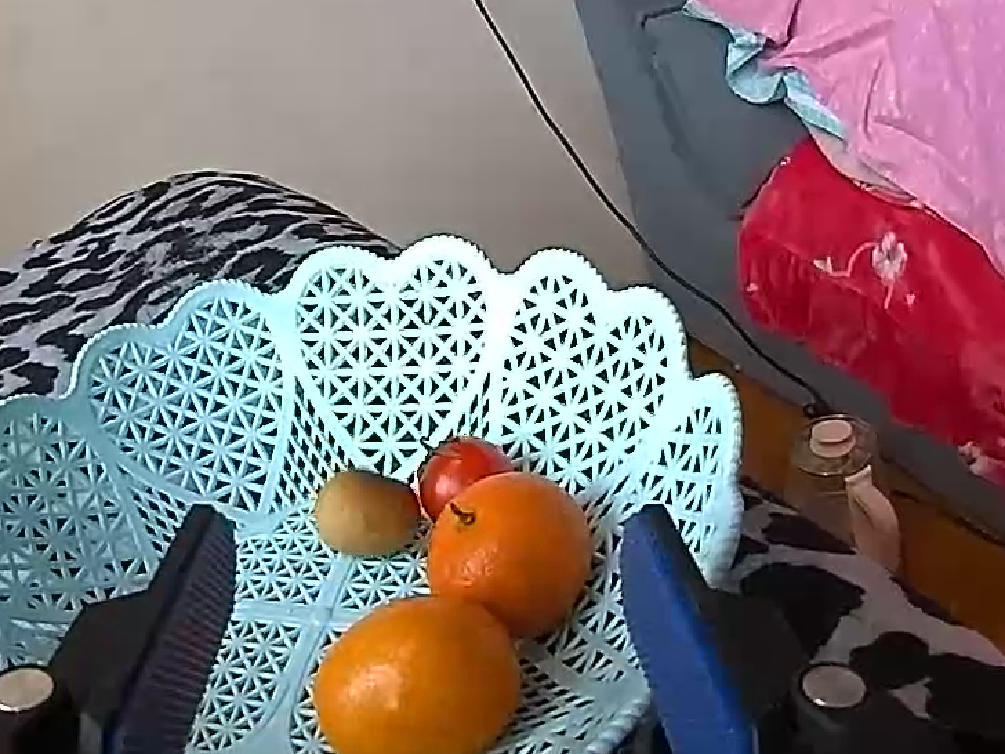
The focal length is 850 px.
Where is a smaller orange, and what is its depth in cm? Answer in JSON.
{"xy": [510, 543], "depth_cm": 17.9}
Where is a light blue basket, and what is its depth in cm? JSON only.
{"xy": [233, 399], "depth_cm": 27.7}
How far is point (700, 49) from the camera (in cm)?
113.2
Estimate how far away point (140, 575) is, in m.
0.238
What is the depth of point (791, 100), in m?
1.033
